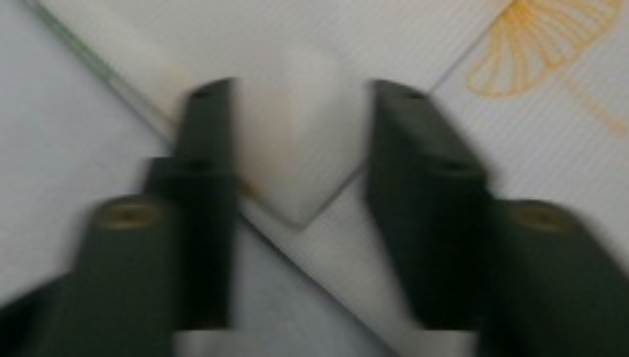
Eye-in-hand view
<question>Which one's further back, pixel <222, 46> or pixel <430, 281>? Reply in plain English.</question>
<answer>Between pixel <222, 46> and pixel <430, 281>, the more distant from the lens is pixel <222, 46>.</answer>
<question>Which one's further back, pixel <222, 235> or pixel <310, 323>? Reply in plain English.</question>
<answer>Between pixel <222, 235> and pixel <310, 323>, the more distant from the lens is pixel <310, 323>.</answer>
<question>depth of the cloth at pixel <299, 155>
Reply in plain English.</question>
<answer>The distance from the camera to the cloth at pixel <299, 155> is 103 mm.</answer>
